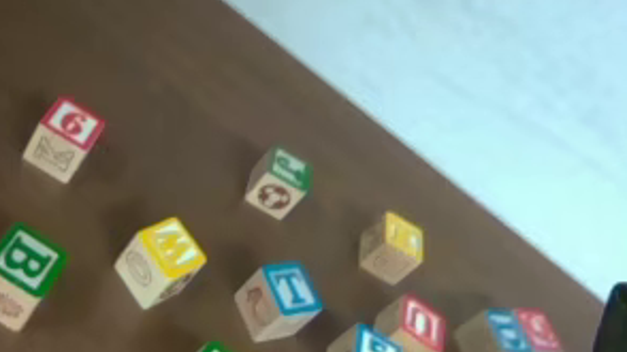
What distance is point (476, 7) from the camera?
558mm

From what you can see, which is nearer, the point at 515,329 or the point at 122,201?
the point at 122,201

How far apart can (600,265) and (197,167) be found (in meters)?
0.373

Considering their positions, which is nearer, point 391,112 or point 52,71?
point 52,71

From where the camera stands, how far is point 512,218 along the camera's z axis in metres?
0.640

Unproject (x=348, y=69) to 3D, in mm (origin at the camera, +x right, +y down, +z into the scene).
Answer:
(30, -95, 616)

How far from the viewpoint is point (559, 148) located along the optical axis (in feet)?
1.954

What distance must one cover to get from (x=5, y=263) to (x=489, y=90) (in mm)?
417

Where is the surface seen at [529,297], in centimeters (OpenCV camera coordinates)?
(16.7, 9.3, 58.8)

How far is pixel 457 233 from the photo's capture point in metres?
0.589

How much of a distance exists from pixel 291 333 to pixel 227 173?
117 mm

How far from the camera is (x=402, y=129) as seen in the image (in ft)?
2.064

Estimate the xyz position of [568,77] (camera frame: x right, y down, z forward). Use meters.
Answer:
(0.195, -0.078, 0.565)

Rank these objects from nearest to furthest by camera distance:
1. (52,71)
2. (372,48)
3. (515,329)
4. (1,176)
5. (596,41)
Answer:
(1,176) < (52,71) < (515,329) < (596,41) < (372,48)

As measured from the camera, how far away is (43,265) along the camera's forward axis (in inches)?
12.13

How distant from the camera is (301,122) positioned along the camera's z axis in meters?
0.560

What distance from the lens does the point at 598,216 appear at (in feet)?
2.019

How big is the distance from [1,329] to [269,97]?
30.2 centimetres

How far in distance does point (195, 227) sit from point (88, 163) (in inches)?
2.95

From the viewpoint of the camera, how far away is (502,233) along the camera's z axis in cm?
62.6

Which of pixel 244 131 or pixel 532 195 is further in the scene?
pixel 532 195

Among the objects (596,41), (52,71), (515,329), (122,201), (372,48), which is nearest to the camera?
(122,201)

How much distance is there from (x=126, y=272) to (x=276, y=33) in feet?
1.048
